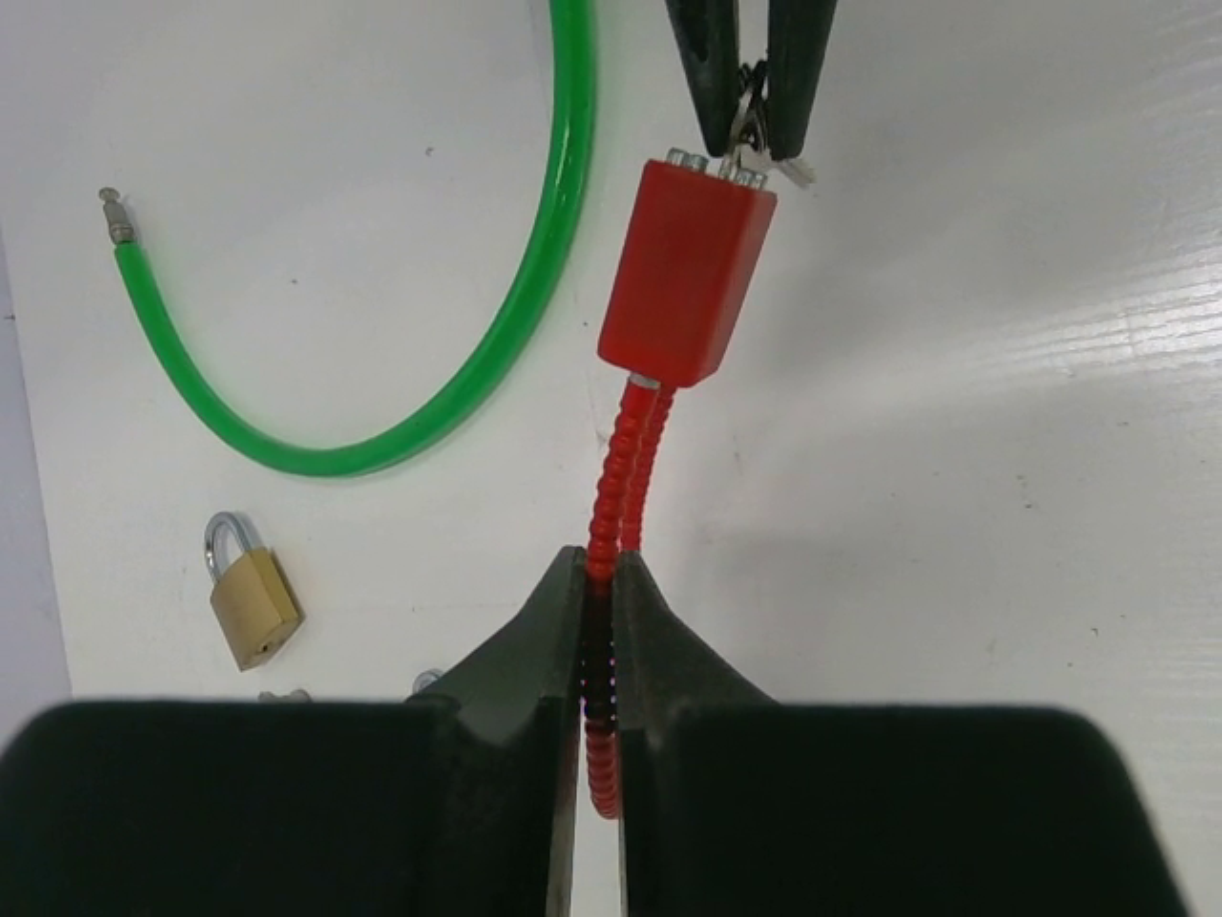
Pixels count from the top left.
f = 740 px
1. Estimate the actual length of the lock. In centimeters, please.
7.4 cm
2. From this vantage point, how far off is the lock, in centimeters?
33.6 cm
